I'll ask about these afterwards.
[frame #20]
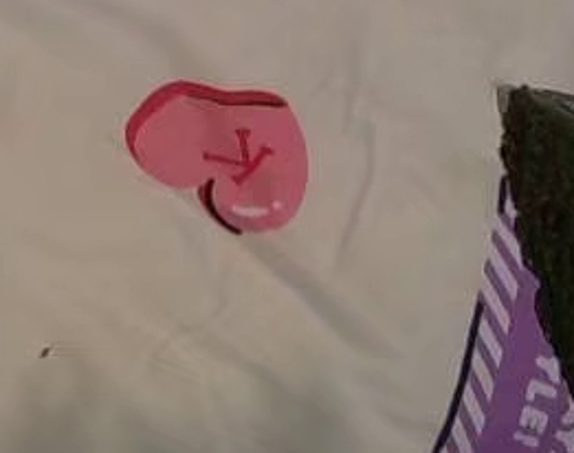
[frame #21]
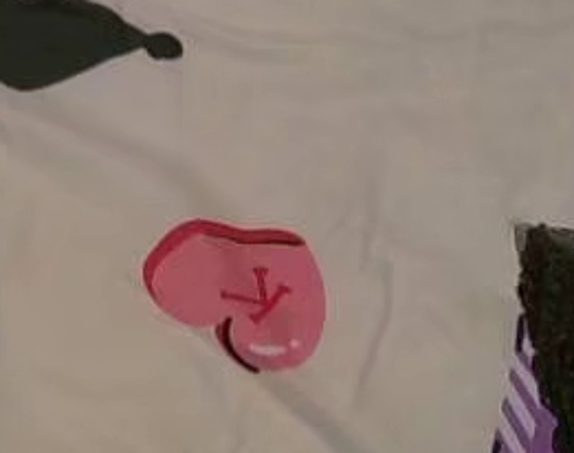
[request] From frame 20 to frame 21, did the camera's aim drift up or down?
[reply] Up.
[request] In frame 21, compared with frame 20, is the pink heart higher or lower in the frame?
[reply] Lower.
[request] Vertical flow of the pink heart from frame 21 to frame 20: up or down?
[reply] Up.
